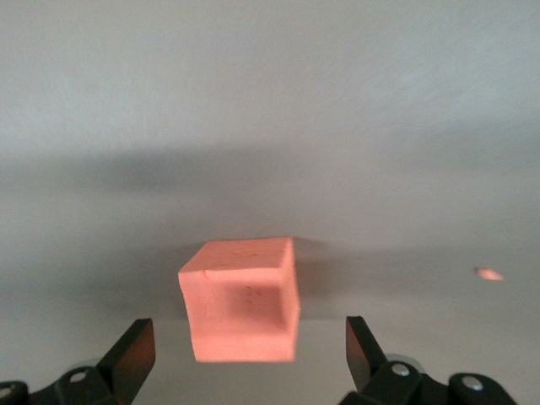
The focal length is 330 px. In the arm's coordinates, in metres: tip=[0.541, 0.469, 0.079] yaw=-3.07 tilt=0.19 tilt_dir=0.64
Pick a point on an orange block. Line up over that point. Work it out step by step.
Orange block: pixel (240, 299)
Spot straight below the gripper: (255, 309)
Gap right in the image ≈ -0.008 m
Gap up in the image ≈ 0.006 m
Image right, in the arm's axes = (cos(yaw), sin(yaw)) = (cos(-3.07), sin(-3.07)) = (-0.997, -0.072)
Image up, in the arm's axes = (-sin(yaw), cos(yaw)) = (0.072, -0.997)
Move = gap right × image right + gap up × image up = -0.008 × (-0.997, -0.072) + 0.006 × (0.072, -0.997) = (0.008, -0.005) m
Target = tip + move = (0.541, 0.469) + (0.008, -0.005) = (0.549, 0.464) m
Length of the move = √(0.008² + (-0.005)²) = 0.009 m
Lined up before the move (within 0.02 m)? 0.009 < 0.02, so yes
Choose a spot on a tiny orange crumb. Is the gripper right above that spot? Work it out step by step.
Tiny orange crumb: pixel (489, 274)
Spot straight below the gripper: (255, 309)
Gap right in the image ≈ 0.149 m
Gap up in the image ≈ -0.004 m
Image right, in the arm's axes = (cos(yaw), sin(yaw)) = (cos(-3.07), sin(-3.07)) = (-0.997, -0.072)
Image up, in the arm's axes = (-sin(yaw), cos(yaw)) = (0.072, -0.997)
Move = gap right × image right + gap up × image up = 0.149 × (-0.997, -0.072) + (-0.004) × (0.072, -0.997) = (-0.149, -0.007) m
Target = tip + move = (0.541, 0.469) + (-0.149, -0.007) = (0.392, 0.462) m
Length of the move = √((-0.149)² + (-0.007)²) = 0.149 m
Lined up (within 0.02 m)? 0.149 ≥ 0.02, so no
